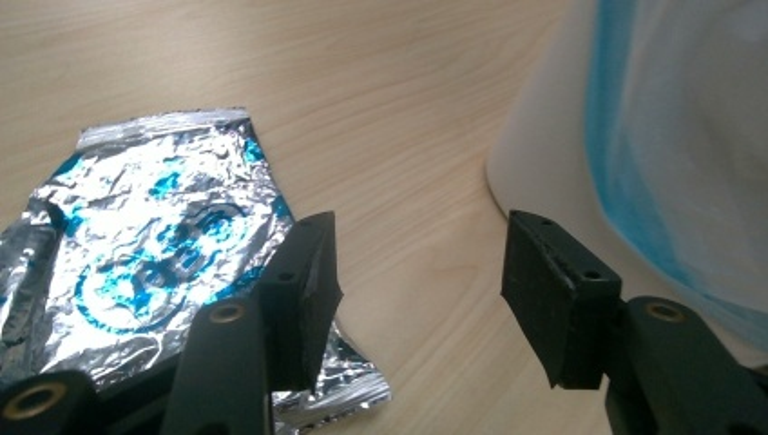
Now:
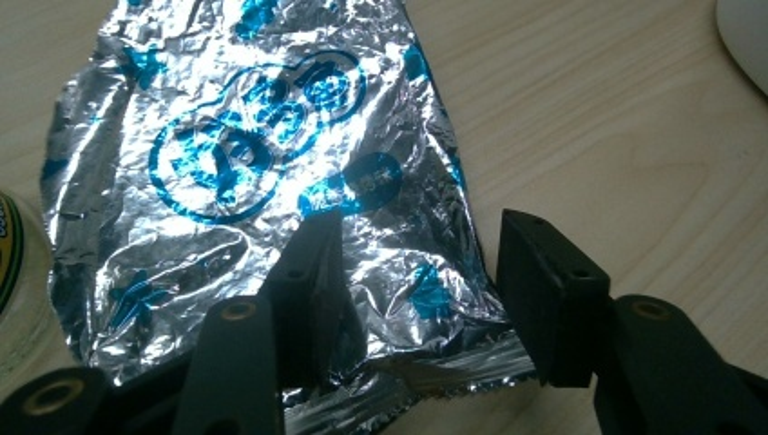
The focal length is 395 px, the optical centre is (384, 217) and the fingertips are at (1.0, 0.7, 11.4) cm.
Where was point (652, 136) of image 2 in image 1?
[446, 248]
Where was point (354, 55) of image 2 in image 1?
[238, 205]
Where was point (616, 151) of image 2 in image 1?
[424, 258]
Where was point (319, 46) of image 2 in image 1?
[212, 201]
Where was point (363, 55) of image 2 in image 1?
[244, 205]
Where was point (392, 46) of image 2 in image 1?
[263, 199]
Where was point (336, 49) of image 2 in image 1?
[224, 202]
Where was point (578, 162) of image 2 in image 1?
[399, 266]
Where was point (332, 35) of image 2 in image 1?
[221, 193]
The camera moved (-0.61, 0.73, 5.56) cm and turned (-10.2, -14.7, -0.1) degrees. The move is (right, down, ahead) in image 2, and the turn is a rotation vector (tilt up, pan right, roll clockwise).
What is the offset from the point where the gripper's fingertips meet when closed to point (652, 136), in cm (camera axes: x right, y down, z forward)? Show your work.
In image 1: (446, 248)
Lens distortion: small
Corrected for the turn = (446, 248) rotated by (10.2, 14.7, 0.1) degrees = (557, 177)
Disparity in x = 557 − 652 = -95 px
Pixels from centre = 557 − 384 = 173 px
Depth = (focal length × move right − pixels from centre × move ahead) ÷ disparity = (395 × (-0.61) − 173 × 5.56) ÷ (-95) = (-240.95 − 961.88) ÷ (-95) = -1202.83 ÷ (-95) = 12.7 cm
Right of the camera ≈ 8.8 cm
Down from the camera ≈ -2.6 cm
From the fingertips = (right, down, depth) − fingertips = (8.8, -2.6, 12.7) − (1.0, 0.7, 11.4) = (7.8, -3.3, 1.3) cm
Would the fingertips close on that exact spot? no
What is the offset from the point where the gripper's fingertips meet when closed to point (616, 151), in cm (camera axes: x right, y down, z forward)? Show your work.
In image 1: (424, 258)
Lens distortion: small
Corrected for the turn = (424, 258) rotated by (10.2, 14.7, 0.1) degrees = (532, 188)
Disparity in x = 532 − 616 = -84 px
Pixels from centre = 532 − 384 = 148 px
Depth = (focal length × move right − pixels from centre × move ahead) ÷ disparity = (395 × (-0.61) − 148 × 5.56) ÷ (-84) = (-240.95 − 822.88) ÷ (-84) = -1063.83 ÷ (-84) = 12.7 cm
Right of the camera = (x − centre x) × depth ÷ focal length = (616 − 384) × 12.7 ÷ 395 = 7.5 cm
Down from the camera = (y − centre y) × depth ÷ focal length = (151 − 217) × 12.7 ÷ 395 = -2.1 cm
From the fingertips = (right, down, depth) − fingertips = (7.5, -2.1, 12.7) − (1.0, 0.7, 11.4) = (6.5, -2.8, 1.3) cm
Would the fingertips close on that exact spot? no
